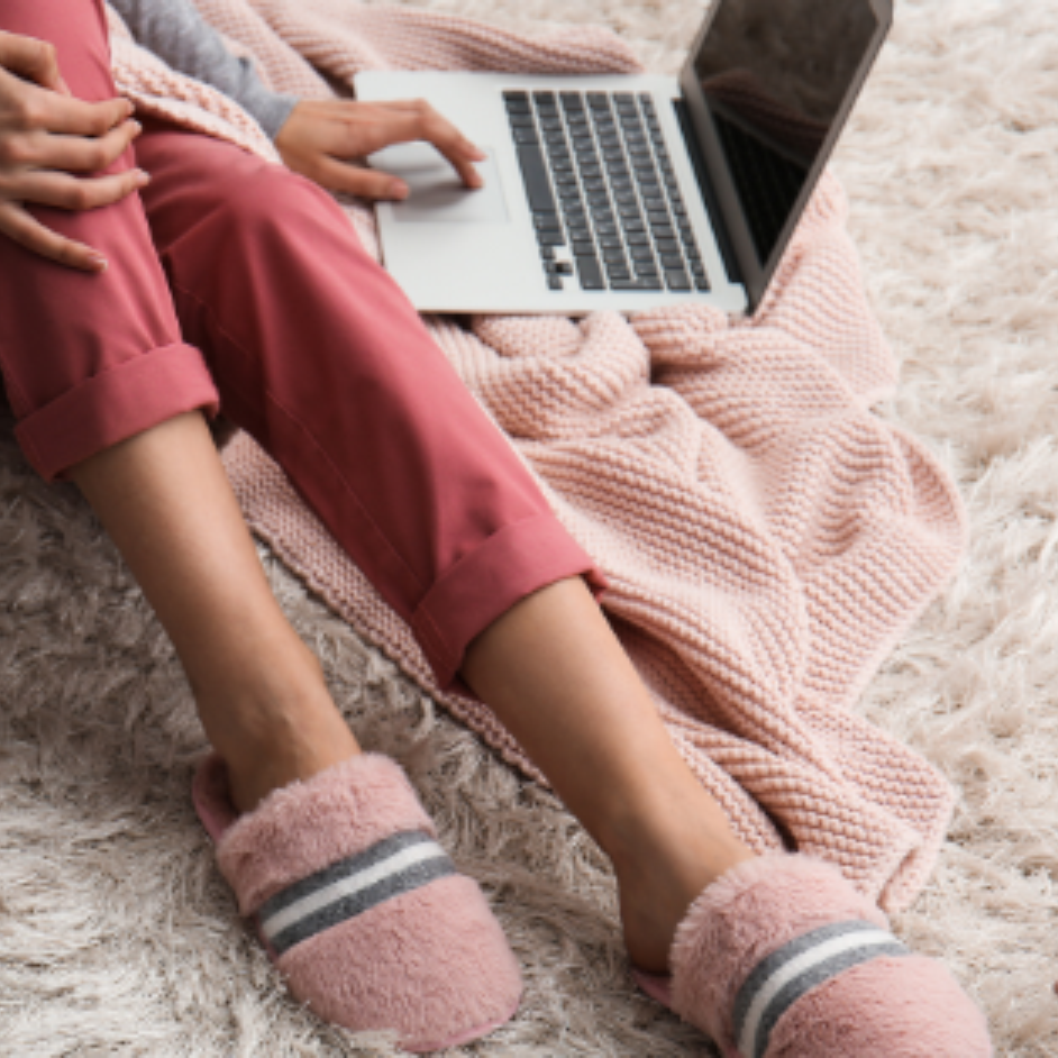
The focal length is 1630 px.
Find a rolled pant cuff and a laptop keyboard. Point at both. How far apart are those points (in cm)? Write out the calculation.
Rolled pant cuff: pixel (116, 409), depth ≈ 101.2 cm
Laptop keyboard: pixel (604, 190), depth ≈ 144.3 cm
Gap across the image ≈ 42.0 cm
Depth gap = 144.3 - 101.2 = 43.1 cm
Straight-line distance = sqrt(gap across the image^2 + depth gap^2) = sqrt(42.0^2 + 43.1^2) = 60.2 cm
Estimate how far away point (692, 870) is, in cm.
99.1
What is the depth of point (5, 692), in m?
1.169
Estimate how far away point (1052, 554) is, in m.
1.351
